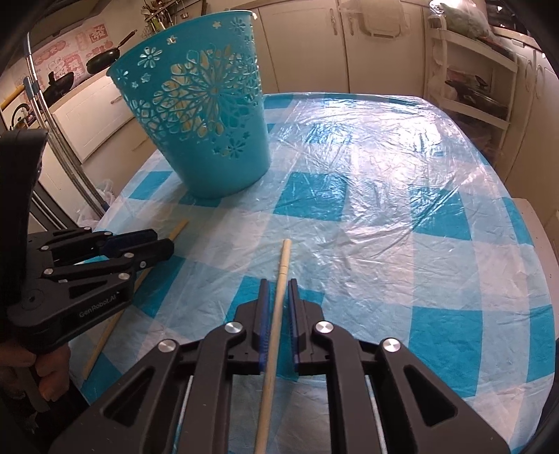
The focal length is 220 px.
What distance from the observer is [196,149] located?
0.153 meters

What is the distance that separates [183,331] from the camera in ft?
0.404

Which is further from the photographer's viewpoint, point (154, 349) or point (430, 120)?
point (430, 120)

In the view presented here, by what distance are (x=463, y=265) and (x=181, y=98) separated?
0.227 m

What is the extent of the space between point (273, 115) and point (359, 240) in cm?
25.2

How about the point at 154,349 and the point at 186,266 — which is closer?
the point at 154,349

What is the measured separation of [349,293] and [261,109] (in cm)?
16.5

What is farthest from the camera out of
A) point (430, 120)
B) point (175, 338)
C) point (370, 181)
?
point (430, 120)

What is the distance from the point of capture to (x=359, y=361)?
0.057 meters

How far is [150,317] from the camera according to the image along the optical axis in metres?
0.133

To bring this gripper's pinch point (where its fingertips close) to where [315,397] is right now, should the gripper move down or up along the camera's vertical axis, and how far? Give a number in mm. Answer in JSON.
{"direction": "down", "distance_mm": 48}

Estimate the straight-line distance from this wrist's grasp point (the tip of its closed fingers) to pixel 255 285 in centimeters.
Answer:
1.9

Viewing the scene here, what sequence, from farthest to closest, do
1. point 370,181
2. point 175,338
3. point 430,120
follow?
point 430,120, point 370,181, point 175,338

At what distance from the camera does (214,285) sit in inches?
5.60

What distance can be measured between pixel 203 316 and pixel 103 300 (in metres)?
0.068

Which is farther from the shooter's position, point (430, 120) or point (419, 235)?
point (430, 120)

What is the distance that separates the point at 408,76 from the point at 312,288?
1.055 m

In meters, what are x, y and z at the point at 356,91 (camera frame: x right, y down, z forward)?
(0.370, -0.681, 0.814)

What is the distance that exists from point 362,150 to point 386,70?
2.879 feet

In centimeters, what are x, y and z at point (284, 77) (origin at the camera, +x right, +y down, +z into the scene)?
(2.6, -79.4, 87.5)

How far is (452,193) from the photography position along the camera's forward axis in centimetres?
14.5

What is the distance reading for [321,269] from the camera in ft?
0.444

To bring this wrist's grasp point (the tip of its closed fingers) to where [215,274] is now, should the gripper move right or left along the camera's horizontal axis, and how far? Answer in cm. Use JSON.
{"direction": "left", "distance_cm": 4.7}

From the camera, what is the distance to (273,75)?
881 millimetres

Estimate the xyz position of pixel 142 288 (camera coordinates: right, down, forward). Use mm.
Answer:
(-116, 47, 151)

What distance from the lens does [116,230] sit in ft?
0.685

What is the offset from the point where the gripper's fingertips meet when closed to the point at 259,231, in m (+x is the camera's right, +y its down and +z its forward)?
(-0.017, -0.039, 0.036)
